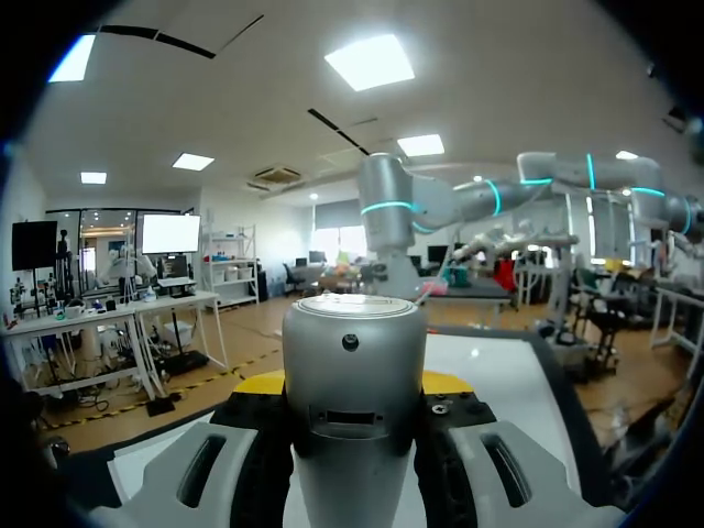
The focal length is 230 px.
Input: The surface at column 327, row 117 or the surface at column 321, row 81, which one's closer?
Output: The surface at column 321, row 81.
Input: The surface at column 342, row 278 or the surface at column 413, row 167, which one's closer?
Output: The surface at column 342, row 278.
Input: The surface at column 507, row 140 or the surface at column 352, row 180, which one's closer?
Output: The surface at column 507, row 140.
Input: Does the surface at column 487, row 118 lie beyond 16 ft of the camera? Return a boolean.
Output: False
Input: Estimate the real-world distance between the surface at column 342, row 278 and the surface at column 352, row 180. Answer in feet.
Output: Approximately 8.8 ft.
